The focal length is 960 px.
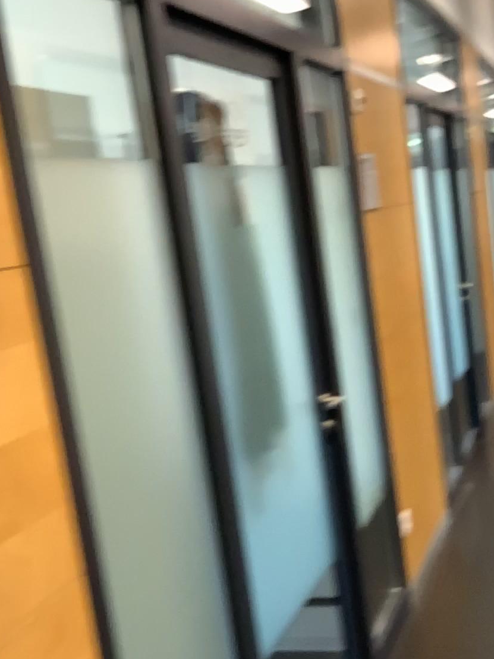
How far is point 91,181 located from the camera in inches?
71.0

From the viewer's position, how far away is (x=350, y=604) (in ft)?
10.2

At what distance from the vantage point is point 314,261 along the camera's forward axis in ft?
10.3

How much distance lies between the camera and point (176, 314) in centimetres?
203

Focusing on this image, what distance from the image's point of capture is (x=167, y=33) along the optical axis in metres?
2.19

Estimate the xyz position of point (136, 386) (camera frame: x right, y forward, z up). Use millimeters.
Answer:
(-213, 1861, -110)

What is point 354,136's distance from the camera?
12.0 feet

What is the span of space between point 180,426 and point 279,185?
3.48ft

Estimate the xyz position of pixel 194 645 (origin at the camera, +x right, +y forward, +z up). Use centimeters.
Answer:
(-11, 199, -66)

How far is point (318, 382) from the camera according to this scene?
9.73 feet

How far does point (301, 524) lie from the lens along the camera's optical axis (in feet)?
9.72

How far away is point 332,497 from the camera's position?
9.86ft

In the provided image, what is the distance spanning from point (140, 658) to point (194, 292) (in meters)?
0.77

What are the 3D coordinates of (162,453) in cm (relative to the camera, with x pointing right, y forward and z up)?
(-17, 194, -25)
